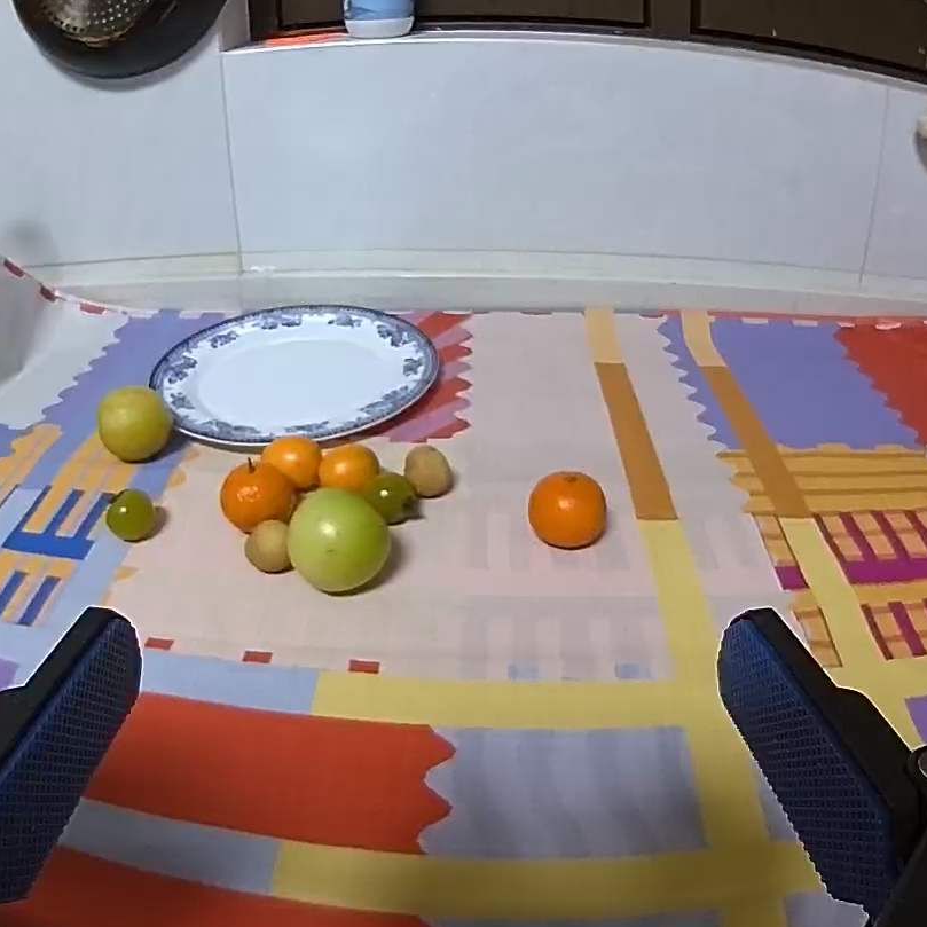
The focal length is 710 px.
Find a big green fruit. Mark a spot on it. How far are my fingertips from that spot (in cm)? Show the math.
Where the fingertips would meet: at (435, 596), depth ≈ 12.9 cm
Big green fruit: at (339, 547), depth ≈ 31.9 cm
Forward = object depth − fingertip depth = 31.9 − 12.9 = 19.0 cm
Right of the fingertips ≈ -4.3 cm
Down from the fingertips ≈ 3.0 cm
Total distance = √(forward² + right² + down²) = √(19.0² + (-4.3)² + 3.0²) = 19.7 cm
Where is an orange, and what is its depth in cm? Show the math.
Location: (568, 501)
Edges: (528, 510), (605, 510)
Size in the image = 605 − 528 = 77 px
Real size ≈ 4.0 cm
Distance = focal length × real size ÷ size in the image = 710 × 4.0 ÷ 77 = 36.9 cm
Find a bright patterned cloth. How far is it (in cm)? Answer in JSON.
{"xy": [448, 832], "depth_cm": 22.3}
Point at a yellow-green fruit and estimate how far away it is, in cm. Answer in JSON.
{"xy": [135, 423], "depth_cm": 41.8}
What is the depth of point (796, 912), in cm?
17.5
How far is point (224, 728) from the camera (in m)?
0.263
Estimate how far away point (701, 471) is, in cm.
41.6
